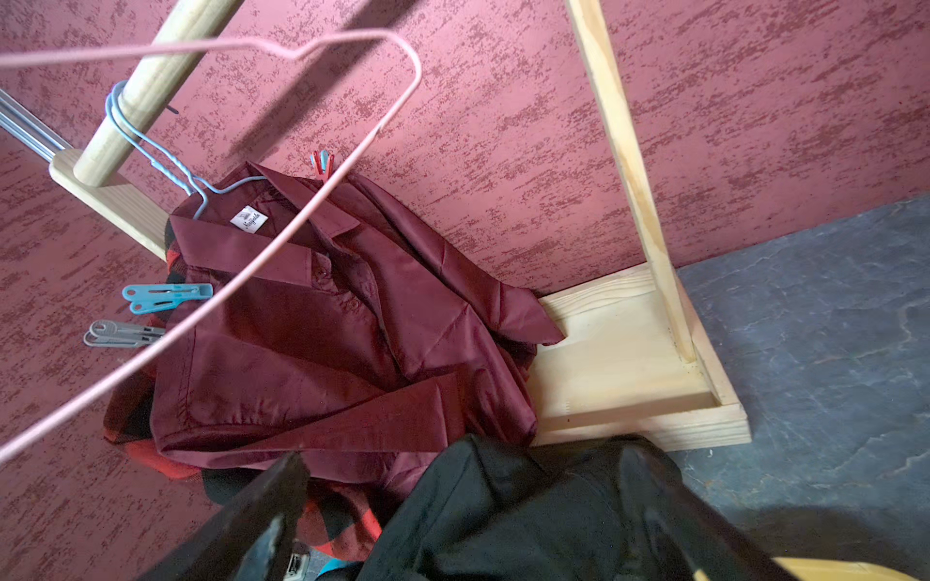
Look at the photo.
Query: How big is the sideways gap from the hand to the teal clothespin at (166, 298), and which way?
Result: Best guess: 24.7 centimetres left.
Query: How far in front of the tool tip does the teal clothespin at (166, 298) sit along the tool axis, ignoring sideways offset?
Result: Roughly 17.3 centimetres.
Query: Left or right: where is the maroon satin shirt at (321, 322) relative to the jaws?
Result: From what I can see, left.
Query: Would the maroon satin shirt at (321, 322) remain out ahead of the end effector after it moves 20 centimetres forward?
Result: yes
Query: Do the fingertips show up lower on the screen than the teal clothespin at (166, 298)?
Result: Yes.
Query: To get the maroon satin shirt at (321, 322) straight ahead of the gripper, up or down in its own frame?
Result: Move the gripper down.
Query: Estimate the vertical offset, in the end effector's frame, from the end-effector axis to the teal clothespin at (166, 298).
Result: The gripper should go 4.3 centimetres down.
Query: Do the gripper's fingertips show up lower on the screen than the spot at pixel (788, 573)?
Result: No.
